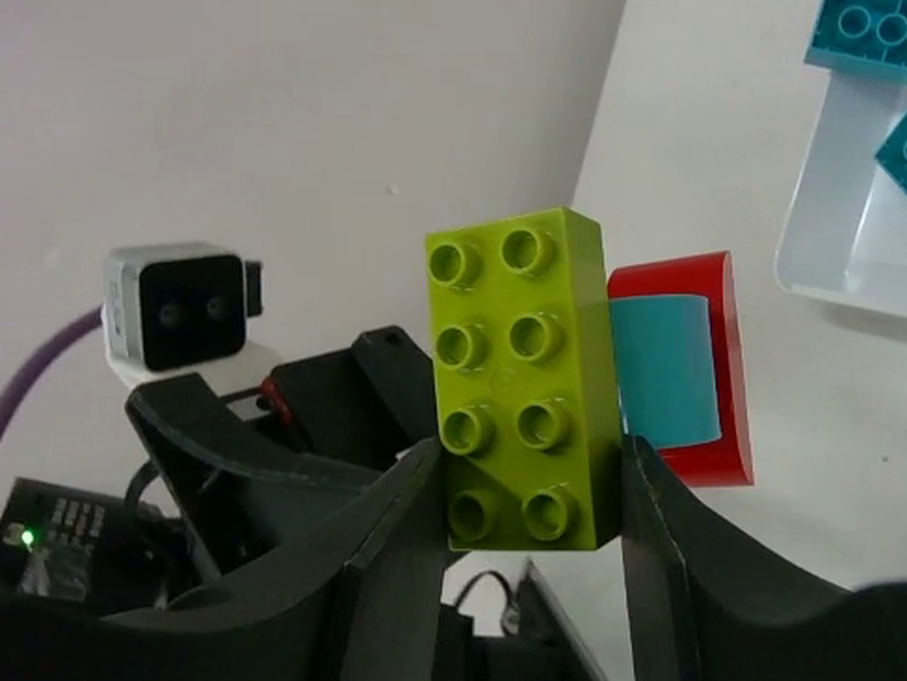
Is the lime brick at 519,380 too wide to fit in a gripper that opens to 1 centimeter? yes
Would a person carrying the lime brick at 519,380 over to the teal drum have to move it toward the right or the left side of the photo? right
